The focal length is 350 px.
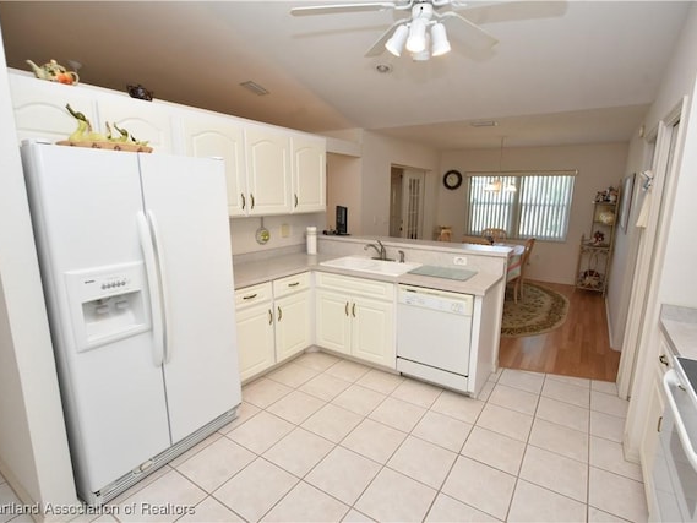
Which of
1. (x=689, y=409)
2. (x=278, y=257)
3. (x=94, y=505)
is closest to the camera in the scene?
(x=689, y=409)

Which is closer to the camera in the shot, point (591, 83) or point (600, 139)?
point (591, 83)

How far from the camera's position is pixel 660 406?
1509 millimetres

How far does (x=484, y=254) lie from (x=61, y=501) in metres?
2.90

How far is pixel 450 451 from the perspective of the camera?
2030 mm

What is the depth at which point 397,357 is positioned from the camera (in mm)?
2781

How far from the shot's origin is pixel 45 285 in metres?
1.53

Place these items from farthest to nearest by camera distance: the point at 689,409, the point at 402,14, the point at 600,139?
the point at 600,139 → the point at 402,14 → the point at 689,409

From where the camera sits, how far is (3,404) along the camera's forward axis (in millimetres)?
1706

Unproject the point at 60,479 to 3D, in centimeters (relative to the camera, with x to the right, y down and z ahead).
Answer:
(-131, 100, 165)

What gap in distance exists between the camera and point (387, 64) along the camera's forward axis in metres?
2.89

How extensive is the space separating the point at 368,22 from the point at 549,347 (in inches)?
130

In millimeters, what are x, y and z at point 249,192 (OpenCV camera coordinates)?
(-794, -554, 2849)

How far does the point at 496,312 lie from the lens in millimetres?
2788

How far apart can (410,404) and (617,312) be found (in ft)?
8.57

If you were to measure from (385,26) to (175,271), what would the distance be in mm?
2130

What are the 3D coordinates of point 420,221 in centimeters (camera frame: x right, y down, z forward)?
(141, -78, 663)

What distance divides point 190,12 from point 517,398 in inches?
141

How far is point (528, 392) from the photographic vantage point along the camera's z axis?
2613mm

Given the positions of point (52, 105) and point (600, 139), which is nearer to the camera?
point (52, 105)

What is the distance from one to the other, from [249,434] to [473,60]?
3122 mm

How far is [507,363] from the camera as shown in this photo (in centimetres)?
308

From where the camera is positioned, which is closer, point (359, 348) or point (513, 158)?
point (359, 348)
